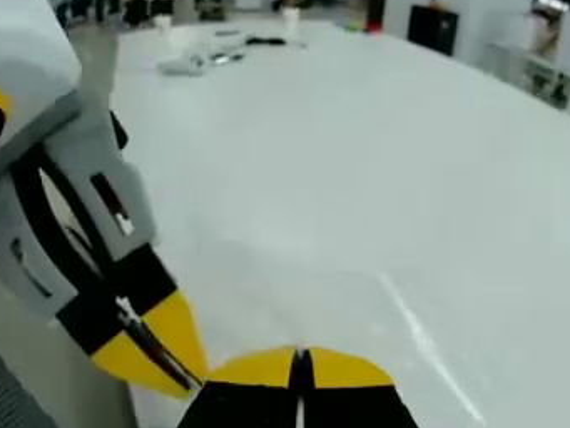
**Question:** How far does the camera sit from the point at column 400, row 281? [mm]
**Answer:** approx. 320 mm

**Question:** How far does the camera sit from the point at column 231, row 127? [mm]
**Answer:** approx. 556 mm

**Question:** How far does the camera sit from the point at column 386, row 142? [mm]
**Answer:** approx. 546 mm

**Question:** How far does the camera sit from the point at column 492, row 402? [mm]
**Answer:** approx. 215 mm

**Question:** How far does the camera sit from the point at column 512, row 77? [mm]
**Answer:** approx. 2454 mm

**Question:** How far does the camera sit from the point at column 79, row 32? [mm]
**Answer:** approx. 4180 mm

